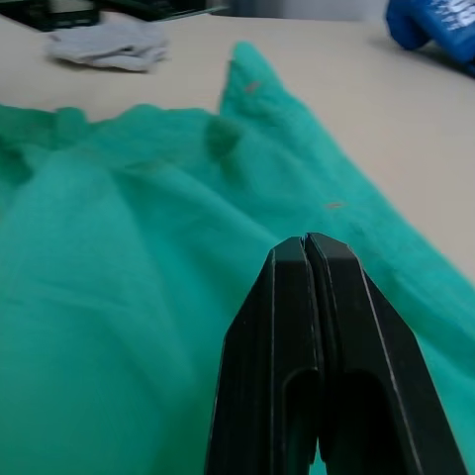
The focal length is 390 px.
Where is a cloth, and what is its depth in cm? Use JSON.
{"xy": [126, 45], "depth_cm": 45.3}
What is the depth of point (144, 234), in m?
0.189
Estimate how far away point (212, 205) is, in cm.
19.8
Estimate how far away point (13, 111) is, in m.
0.274
